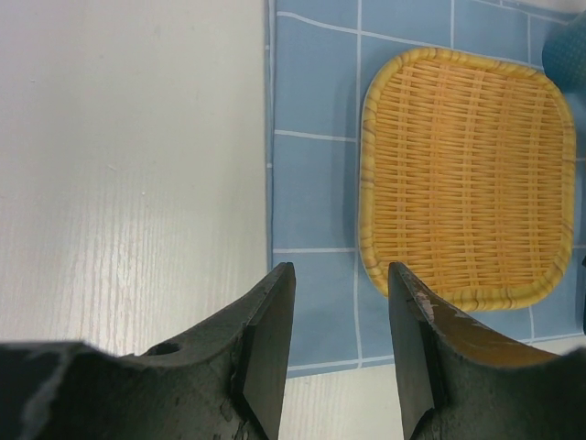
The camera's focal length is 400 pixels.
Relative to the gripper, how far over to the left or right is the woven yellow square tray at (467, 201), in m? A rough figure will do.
right: 0.10 m
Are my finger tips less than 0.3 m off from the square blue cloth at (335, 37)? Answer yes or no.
yes
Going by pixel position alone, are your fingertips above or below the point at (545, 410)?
above
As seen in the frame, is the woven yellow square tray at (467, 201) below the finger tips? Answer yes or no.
no
